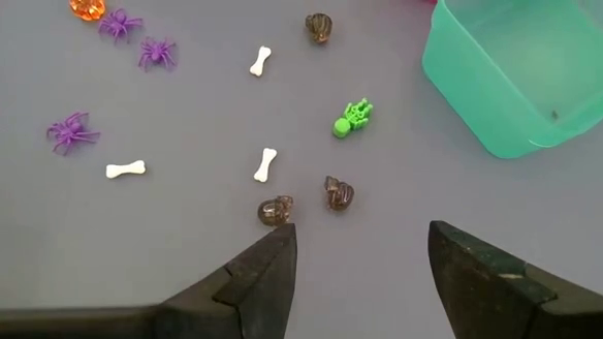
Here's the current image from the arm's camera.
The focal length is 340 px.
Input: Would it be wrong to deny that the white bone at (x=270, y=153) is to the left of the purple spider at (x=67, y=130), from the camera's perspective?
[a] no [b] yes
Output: [a] no
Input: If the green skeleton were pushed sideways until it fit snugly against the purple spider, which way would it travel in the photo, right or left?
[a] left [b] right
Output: [a] left
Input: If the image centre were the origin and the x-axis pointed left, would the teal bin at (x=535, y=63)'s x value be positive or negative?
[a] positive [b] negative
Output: [b] negative
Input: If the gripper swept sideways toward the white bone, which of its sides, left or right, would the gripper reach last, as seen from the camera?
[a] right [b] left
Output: [b] left
